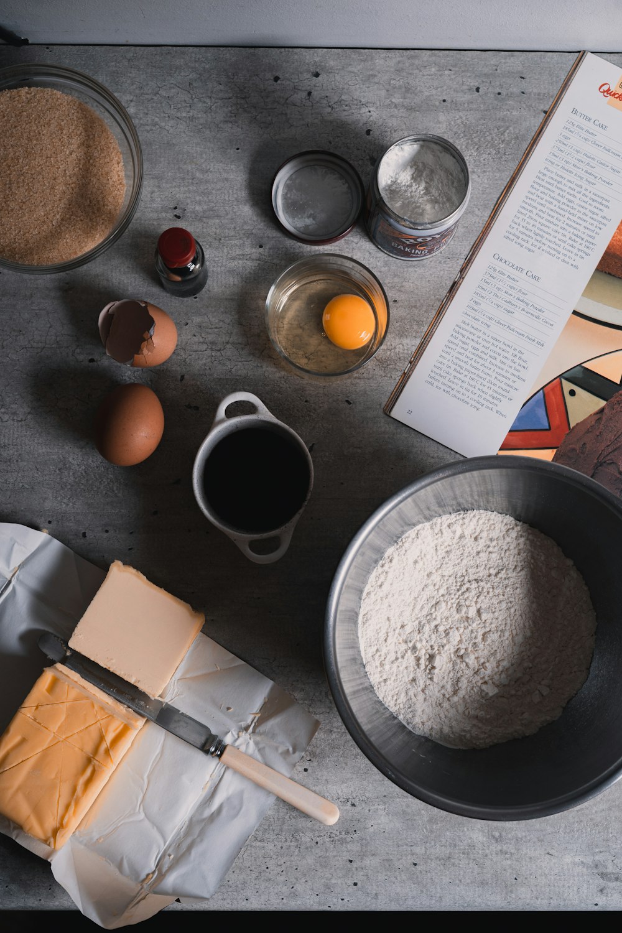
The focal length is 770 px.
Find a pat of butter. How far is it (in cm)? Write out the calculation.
Pixel: (136, 629)
Edges: (93, 597), (179, 662)
Span in pixels = sqrt((179 - 93)^2 + (662 - 597)^2) = 108 px
Physical span: about 6.9 cm
Depth = focal length * physical span / span in pixels = 770 * 6.9 / 108 = 49.2 cm
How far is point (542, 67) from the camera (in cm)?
53.7
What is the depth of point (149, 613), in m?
0.50
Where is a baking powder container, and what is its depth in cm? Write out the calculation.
Pixel: (417, 197)
Edges: (395, 257), (438, 136)
Span in pixels = sqrt((438 - 395)^2 + (257 - 136)^2) = 128 px
Physical span: about 8.4 cm
Depth = focal length * physical span / span in pixels = 770 * 8.4 / 128 = 50.5 cm
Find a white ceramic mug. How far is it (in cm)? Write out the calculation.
Pixel: (209, 448)
Edges: (235, 392), (261, 561)
Span in pixels = sqrt((261 - 235)^2 + (561 - 392)^2) = 171 px
Physical span: about 11.0 cm
Depth = focal length * physical span / span in pixels = 770 * 11.0 / 171 = 49.5 cm
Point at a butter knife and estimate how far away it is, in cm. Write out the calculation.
Pixel: (190, 729)
Edges: (41, 640), (334, 819)
Span in pixels = sqrt((334 - 41)^2 + (819 - 640)^2) = 343 px
Physical span: about 22.2 cm
Depth = focal length * physical span / span in pixels = 770 * 22.2 / 343 = 49.8 cm
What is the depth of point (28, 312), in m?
0.54
